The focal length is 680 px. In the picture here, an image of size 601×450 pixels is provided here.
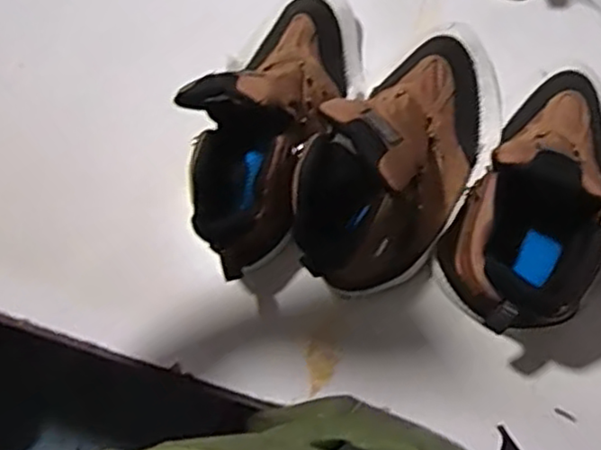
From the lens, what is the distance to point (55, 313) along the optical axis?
71.0cm

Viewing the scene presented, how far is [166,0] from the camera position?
31.25 inches

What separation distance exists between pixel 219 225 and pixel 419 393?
24.4 cm

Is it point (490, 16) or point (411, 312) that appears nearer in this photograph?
point (411, 312)

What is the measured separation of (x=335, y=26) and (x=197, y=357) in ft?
1.196

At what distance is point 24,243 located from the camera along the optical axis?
0.746 m

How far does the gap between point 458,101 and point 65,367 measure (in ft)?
1.672

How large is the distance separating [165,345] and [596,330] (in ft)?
1.348

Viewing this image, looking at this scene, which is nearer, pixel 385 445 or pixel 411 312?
pixel 385 445

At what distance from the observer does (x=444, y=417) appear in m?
0.630

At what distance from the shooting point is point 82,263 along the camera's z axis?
2.393ft

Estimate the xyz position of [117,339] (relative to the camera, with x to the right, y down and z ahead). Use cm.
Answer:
(-16.9, 10.6, 69.2)

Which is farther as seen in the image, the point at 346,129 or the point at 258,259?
the point at 258,259

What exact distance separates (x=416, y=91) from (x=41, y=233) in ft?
1.358

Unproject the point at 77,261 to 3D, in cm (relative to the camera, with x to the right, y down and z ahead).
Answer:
(-22.0, 3.4, 73.1)

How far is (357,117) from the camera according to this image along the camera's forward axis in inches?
21.33

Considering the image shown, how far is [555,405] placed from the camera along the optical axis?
0.619 meters

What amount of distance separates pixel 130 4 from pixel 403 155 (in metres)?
0.418

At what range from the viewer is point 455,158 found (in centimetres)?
65.5

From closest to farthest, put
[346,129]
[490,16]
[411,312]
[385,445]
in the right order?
[385,445]
[346,129]
[411,312]
[490,16]

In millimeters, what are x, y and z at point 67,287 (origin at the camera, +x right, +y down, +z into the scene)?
(-226, 59, 721)

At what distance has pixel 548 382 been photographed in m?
0.623

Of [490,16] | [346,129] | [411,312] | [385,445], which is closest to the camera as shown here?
[385,445]
